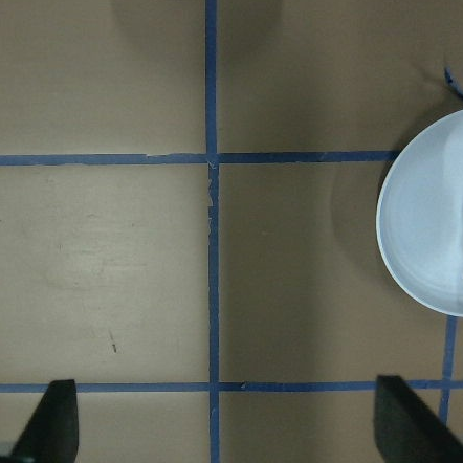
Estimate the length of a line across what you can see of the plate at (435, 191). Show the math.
True size: about 18.4 cm
Edges: (445, 313), (447, 116)
Size in the image = sqrt((447 - 445)^2 + (313 - 116)^2) = 197 px
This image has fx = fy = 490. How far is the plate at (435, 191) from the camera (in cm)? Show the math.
Depth = focal length * true size / size in the image = 490 * 18.4 / 197 = 45.8 cm
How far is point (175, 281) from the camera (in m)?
0.485
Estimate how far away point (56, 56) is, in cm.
44.4
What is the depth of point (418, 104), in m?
0.449
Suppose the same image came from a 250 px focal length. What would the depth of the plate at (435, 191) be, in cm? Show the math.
Depth = focal length * true size / size in the image = 250 * 18.4 / 197 = 23.4 cm
